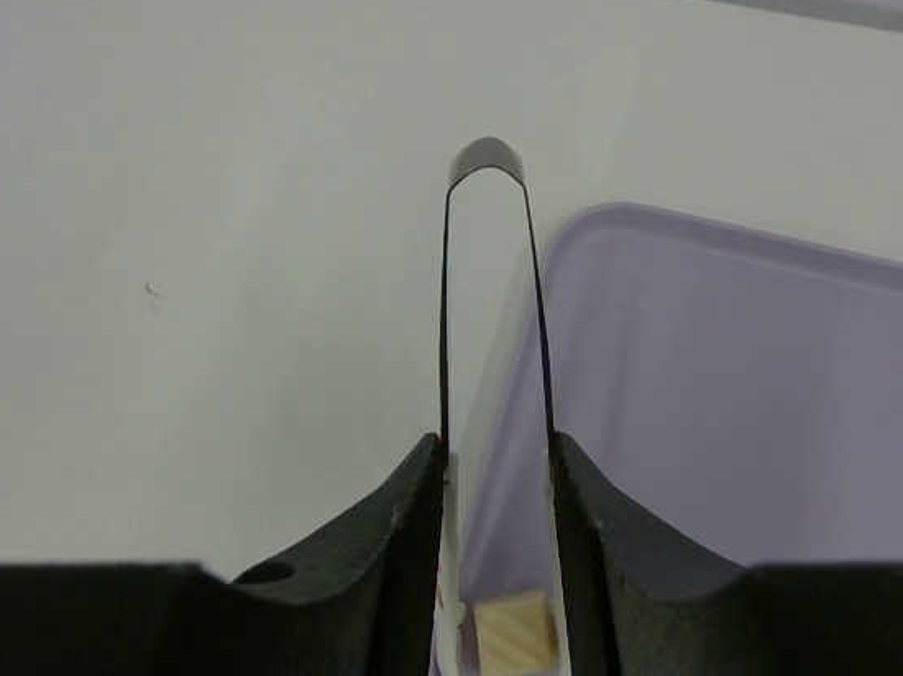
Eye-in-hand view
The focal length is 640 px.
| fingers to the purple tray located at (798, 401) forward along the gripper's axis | 70 mm |
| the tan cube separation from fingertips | 92 mm |
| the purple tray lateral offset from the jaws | 118 mm to the right |
